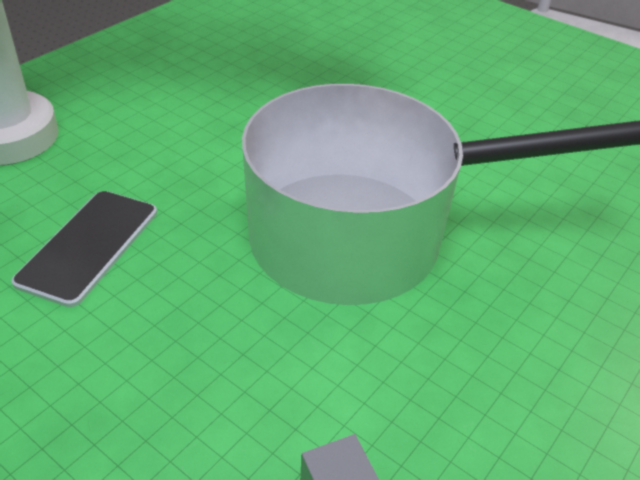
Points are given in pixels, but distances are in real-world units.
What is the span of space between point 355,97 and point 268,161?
11.0 cm

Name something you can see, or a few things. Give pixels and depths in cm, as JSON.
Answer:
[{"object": "pot", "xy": [368, 171], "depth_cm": 77.9}]

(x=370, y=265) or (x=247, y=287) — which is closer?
(x=370, y=265)

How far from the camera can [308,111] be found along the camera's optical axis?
0.723 metres

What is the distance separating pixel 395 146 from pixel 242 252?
0.197 metres

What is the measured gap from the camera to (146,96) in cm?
89.6

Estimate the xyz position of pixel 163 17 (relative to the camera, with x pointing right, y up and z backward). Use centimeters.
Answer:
(-23.4, 33.3, -105.7)

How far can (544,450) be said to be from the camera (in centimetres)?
54.8

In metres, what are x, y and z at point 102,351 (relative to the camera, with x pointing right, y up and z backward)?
(-0.185, -0.095, -0.600)

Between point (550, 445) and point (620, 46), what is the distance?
0.720 meters

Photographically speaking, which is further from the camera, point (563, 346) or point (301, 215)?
point (563, 346)

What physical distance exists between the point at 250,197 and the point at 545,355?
0.969 feet

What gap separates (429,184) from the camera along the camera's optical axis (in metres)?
0.726

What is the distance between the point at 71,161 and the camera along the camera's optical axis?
79.1cm

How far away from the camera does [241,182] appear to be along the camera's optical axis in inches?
30.55

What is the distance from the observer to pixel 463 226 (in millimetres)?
737

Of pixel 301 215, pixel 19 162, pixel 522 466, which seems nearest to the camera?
pixel 522 466

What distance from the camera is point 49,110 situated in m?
0.803
